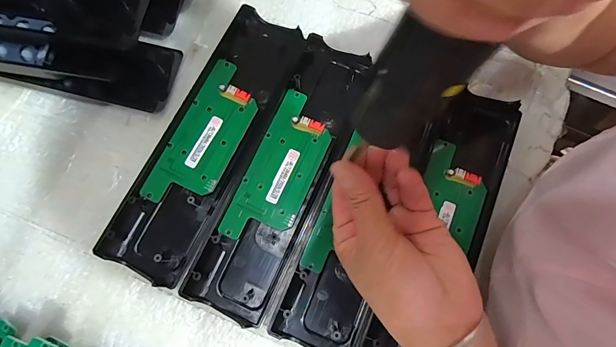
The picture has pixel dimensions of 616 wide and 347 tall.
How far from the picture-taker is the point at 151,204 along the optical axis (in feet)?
0.98

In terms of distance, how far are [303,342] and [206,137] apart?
187 mm

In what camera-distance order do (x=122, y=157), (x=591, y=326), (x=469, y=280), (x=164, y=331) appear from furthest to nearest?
1. (x=122, y=157)
2. (x=164, y=331)
3. (x=469, y=280)
4. (x=591, y=326)

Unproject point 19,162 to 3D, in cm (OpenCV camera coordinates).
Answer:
(-25.4, -1.0, 31.2)

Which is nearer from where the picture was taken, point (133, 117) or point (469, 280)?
point (469, 280)

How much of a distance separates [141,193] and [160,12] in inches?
6.40

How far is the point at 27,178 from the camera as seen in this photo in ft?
1.01

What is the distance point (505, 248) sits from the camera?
25.4 centimetres

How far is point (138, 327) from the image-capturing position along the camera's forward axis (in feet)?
0.93

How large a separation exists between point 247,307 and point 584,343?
215 mm

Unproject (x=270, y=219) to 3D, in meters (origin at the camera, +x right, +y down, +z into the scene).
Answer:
(-0.031, 0.038, 0.292)

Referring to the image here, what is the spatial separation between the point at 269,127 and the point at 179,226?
11.4cm

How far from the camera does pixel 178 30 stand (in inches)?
13.39

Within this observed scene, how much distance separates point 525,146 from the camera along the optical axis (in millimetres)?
325

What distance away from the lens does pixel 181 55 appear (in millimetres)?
321

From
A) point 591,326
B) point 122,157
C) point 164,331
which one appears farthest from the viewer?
point 122,157

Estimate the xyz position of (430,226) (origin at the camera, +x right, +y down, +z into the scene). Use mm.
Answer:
(76, 33, 221)

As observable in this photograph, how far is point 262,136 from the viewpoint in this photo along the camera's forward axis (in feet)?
1.01

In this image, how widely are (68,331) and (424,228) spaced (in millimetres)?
285

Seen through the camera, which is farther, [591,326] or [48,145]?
[48,145]

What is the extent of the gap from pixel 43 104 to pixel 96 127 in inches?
2.10

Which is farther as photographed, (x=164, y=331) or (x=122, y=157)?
(x=122, y=157)

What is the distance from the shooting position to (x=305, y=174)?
301mm
